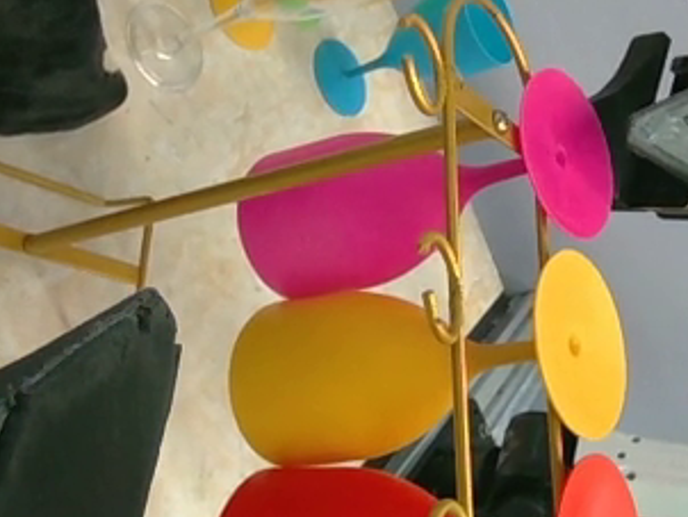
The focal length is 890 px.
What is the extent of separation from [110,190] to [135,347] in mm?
491

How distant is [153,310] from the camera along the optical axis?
5.67 inches

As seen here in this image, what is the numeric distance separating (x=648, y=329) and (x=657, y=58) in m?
0.605

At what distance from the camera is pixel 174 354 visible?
156 mm

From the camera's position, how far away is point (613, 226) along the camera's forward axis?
0.970 metres

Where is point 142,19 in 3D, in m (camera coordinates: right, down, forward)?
(-0.146, -0.174, 0.653)

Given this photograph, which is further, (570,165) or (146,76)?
(146,76)

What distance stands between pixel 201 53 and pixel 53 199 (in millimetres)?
188

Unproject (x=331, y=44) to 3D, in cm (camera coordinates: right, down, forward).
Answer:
(-1.1, -20.0, 82.4)

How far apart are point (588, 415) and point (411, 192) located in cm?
13.1

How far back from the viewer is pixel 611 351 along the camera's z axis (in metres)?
0.372

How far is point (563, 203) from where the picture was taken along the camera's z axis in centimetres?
36.2

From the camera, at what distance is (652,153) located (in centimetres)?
36.6

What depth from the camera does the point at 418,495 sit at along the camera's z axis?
1.262 feet

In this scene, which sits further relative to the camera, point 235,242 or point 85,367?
point 235,242

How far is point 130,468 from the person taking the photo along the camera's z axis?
0.439 ft

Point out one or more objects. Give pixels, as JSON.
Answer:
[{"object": "rack", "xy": [452, 335]}]

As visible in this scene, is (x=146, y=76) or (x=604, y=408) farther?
(x=146, y=76)
